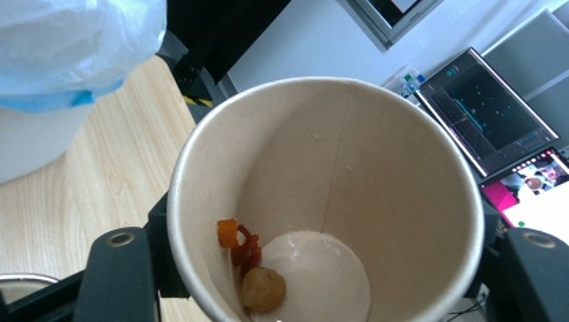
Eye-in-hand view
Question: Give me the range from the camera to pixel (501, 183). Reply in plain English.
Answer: Maybe 141.7 cm.

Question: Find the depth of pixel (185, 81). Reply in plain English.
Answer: Roughly 168.0 cm.

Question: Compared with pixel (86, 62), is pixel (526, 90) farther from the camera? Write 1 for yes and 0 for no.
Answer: 1

